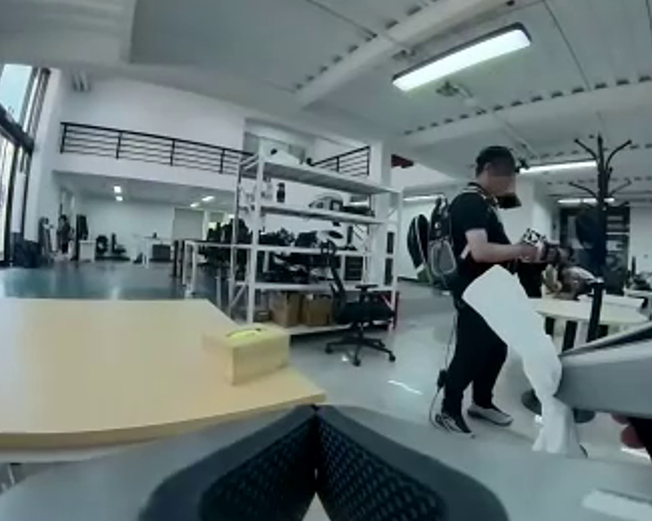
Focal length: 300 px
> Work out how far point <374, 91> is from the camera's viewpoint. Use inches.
roughly 124.1 inches
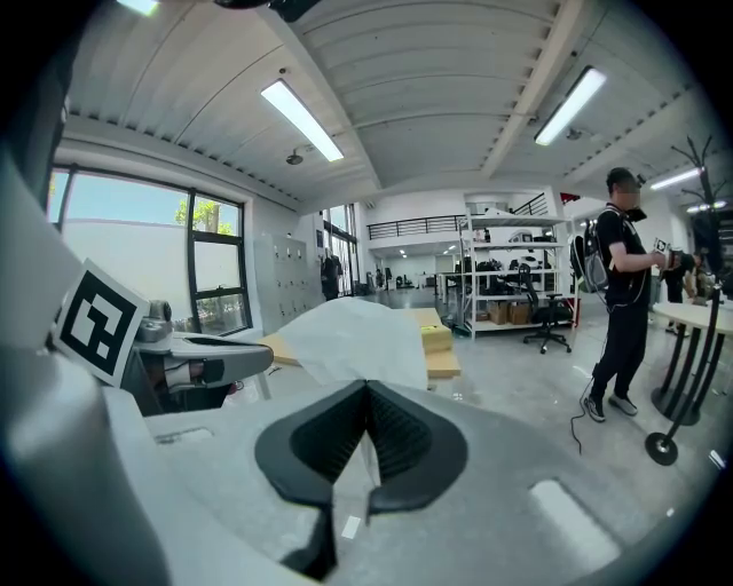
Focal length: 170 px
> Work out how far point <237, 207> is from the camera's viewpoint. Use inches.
roughly 90.3 inches
